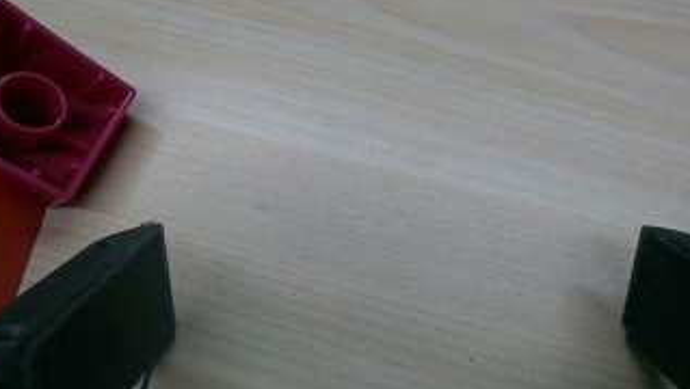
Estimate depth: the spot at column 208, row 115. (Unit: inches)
4.9 in
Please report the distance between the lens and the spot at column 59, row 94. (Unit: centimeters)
10.6 cm
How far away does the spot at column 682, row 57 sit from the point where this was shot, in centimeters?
13.0 cm
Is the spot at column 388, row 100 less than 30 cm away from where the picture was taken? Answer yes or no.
Yes
